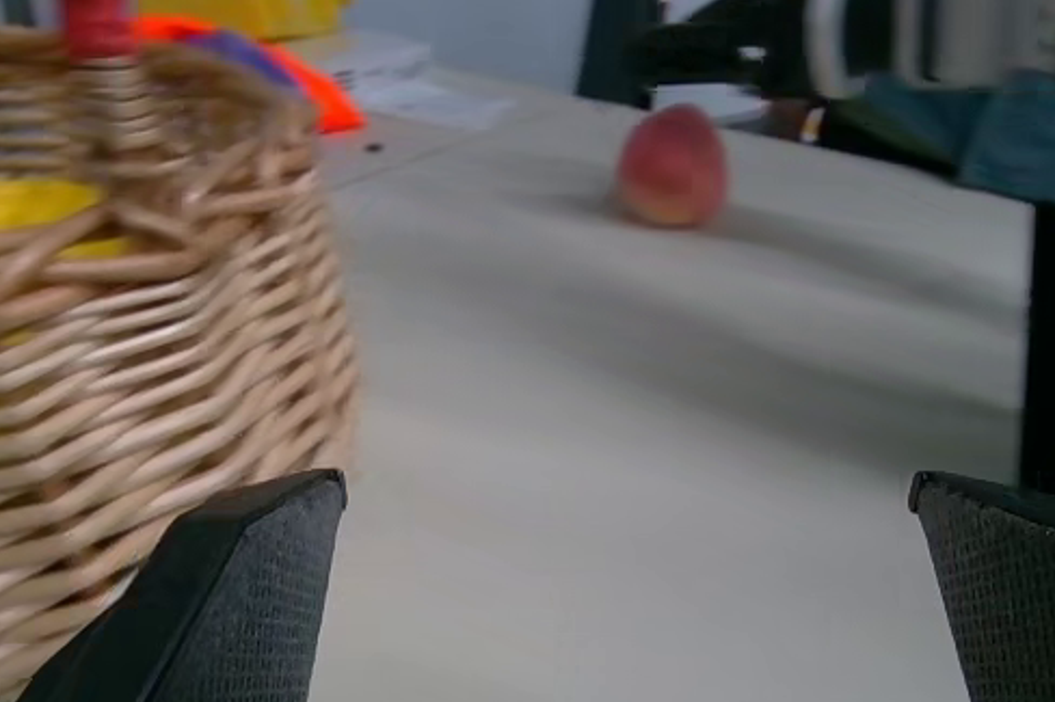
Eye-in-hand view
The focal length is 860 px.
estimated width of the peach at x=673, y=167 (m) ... 0.064
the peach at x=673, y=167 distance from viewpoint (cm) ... 48.7
